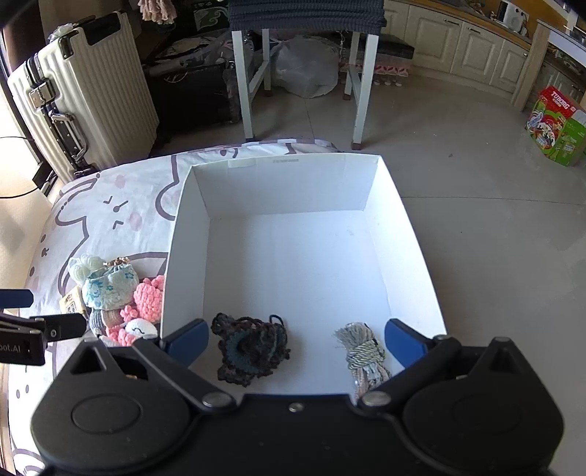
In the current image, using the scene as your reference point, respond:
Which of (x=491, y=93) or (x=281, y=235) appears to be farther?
(x=491, y=93)

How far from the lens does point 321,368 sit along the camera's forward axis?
305mm

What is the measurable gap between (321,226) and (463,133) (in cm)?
91.6

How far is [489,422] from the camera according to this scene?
0.040 m

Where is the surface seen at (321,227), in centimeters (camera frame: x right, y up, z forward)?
(3.5, 4.0, 41.4)

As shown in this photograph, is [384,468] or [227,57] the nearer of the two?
[384,468]

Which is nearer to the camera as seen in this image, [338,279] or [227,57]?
[338,279]

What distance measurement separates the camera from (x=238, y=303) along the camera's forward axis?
1.143 ft

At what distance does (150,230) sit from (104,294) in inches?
6.13

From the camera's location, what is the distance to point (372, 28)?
447 millimetres

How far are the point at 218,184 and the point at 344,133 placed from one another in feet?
2.036

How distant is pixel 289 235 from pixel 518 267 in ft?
2.128

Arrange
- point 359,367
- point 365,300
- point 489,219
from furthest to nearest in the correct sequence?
1. point 489,219
2. point 365,300
3. point 359,367

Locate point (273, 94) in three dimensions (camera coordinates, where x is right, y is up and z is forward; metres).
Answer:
(-0.104, 0.662, 0.988)

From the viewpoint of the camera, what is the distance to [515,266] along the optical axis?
0.574 metres

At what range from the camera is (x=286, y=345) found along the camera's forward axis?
32.0 cm

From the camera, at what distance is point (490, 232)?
0.630m

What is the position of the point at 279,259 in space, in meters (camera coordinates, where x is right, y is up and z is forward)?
(-0.026, -0.006, 0.385)

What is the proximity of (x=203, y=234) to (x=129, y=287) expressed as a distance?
0.133 meters

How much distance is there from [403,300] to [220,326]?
0.712 ft

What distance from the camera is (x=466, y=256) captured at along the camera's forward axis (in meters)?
0.590

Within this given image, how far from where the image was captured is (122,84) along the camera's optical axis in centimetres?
49.1

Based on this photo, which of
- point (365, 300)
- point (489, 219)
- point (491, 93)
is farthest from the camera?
point (491, 93)
